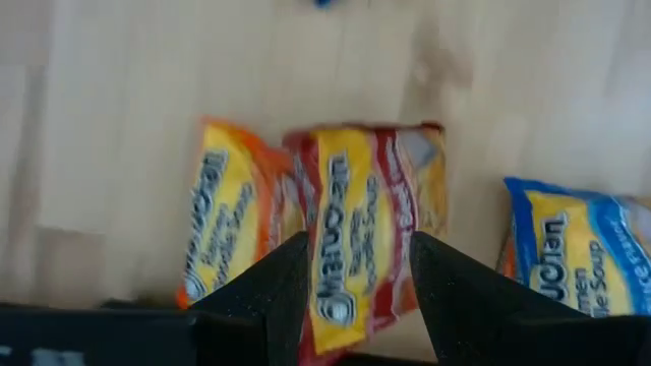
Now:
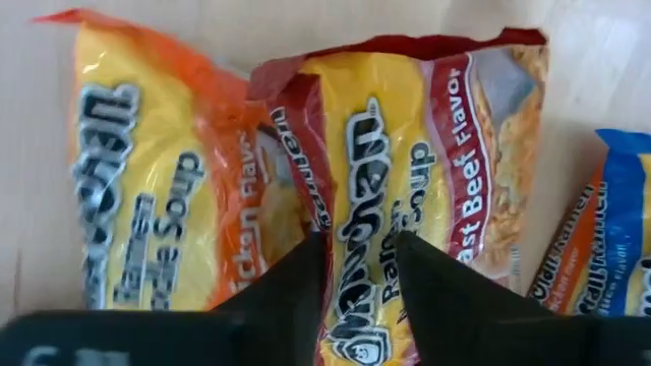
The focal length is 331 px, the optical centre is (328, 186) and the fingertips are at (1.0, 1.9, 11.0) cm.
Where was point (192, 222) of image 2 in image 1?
[245, 220]
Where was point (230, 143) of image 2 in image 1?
[269, 180]
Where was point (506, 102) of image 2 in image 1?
[420, 159]
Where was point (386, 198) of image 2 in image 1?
[349, 201]
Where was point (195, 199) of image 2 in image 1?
[248, 208]
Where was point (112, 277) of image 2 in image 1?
[202, 250]
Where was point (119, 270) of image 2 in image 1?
[206, 246]
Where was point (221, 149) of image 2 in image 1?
[264, 183]
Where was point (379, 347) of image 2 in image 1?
[348, 308]
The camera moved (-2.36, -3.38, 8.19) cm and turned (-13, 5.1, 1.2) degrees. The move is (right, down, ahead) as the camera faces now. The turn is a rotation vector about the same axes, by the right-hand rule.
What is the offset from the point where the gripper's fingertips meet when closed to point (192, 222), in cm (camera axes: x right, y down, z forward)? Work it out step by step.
In image 1: (245, 220)
Lens distortion: small
Without the rotation = (245, 220) rotated by (13, -5.1, -1.2) degrees = (213, 147)
Shift in y = 147 - 222 = -75 px
Pixels from centre = 147 - 186 = -39 px
Depth = (focal length * move down - pixels from centre * move ahead) / shift = (331 * (-3.38) - (-39) * 8.19) / (-75) = (-1118.78 - (-319.41)) / (-75) = -799.37 / (-75) = 10.7 cm
Right of the camera = (x - centre x) * depth / focal length = (192 - 328) * 10.7 / 331 = -4.4 cm
Down from the camera = (y - centre y) * depth / focal length = (222 - 186) * 10.7 / 331 = 1.2 cm
Offset = (right, down, depth) - fingertips = (-4.4, 1.2, 10.7) - (1.0, 1.9, 11.0) = (-5.4, -0.7, -0.3) cm
Between the fingers? no
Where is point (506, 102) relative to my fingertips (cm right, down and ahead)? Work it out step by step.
In image 1: (420, 159)
Lens distortion: small
Without the rotation = (420, 159) rotated by (13, -5.1, -1.2) degrees = (391, 80)
Shift in x = 391 - 506 = -115 px
Pixels from centre = 391 - 328 = 63 px
Depth = (focal length * move right - pixels from centre * move ahead) / shift = (331 * (-2.36) - 63 * 8.19) / (-115) = (-781.16 - 515.97) / (-115) = -1297.13 / (-115) = 11.3 cm
Right of the camera = (x - centre x) * depth / focal length = (506 - 328) * 11.3 / 331 = 6.1 cm
Down from the camera = (y - centre y) * depth / focal length = (102 - 186) * 11.3 / 331 = -2.9 cm
Offset = (right, down, depth) - fingertips = (6.1, -2.9, 11.3) - (1.0, 1.9, 11.0) = (5.1, -4.8, 0.3) cm
Between the fingers? no
